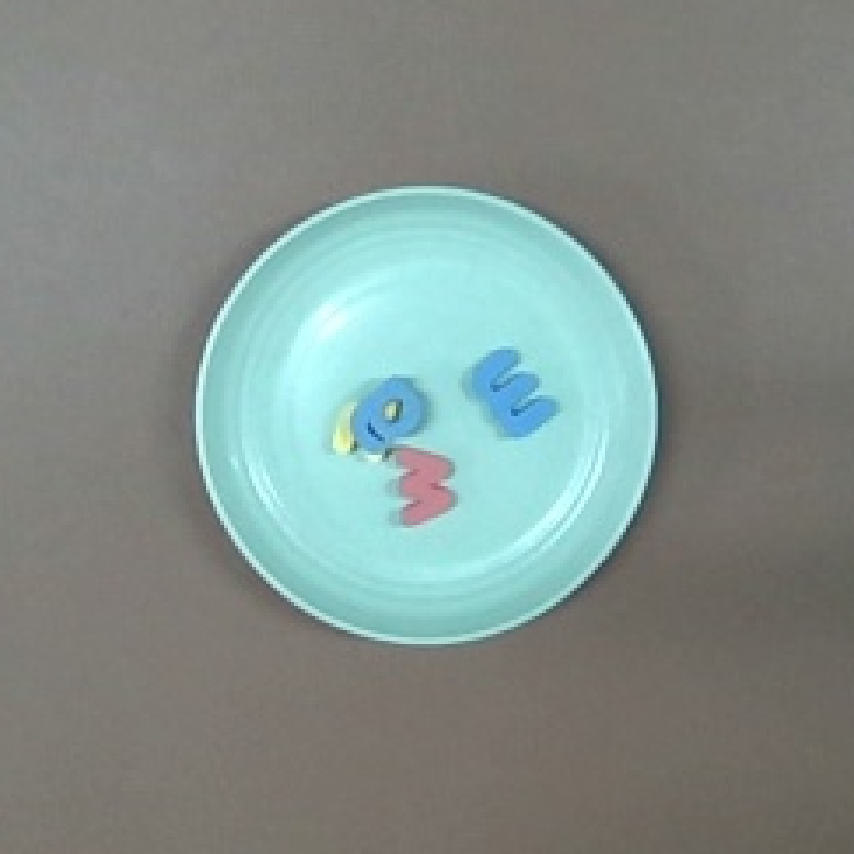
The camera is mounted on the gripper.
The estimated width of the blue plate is 19.8 centimeters.
